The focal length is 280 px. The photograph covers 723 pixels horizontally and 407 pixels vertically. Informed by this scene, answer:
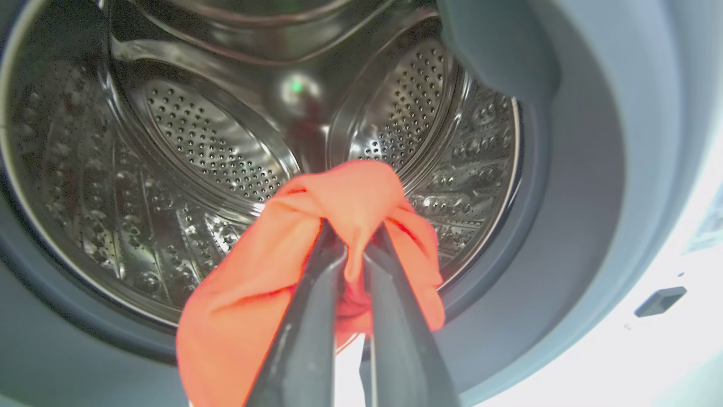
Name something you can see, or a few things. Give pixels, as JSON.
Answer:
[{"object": "red garment", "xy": [344, 193]}, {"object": "washing machine drum", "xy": [198, 130]}]

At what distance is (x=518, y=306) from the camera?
0.185 m

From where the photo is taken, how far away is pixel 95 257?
19.3cm

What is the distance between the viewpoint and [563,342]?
0.154m

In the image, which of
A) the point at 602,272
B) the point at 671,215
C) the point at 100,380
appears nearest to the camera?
the point at 671,215

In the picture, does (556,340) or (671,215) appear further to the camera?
(556,340)

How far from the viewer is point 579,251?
0.457 ft

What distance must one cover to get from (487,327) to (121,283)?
0.930 feet

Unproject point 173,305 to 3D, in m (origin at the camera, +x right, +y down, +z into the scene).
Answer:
(-0.168, 0.099, 0.241)

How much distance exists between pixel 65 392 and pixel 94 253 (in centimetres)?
9.2

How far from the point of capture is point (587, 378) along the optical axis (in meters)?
0.185

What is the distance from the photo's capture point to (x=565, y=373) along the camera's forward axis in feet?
0.584

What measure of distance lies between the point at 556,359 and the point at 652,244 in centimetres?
10.0

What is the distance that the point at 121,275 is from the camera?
0.695ft

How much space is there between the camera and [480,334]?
0.681 feet

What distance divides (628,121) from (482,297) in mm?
172

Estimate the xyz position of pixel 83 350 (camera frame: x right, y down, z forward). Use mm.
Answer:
(-171, 96, 159)

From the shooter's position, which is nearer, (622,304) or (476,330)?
(622,304)
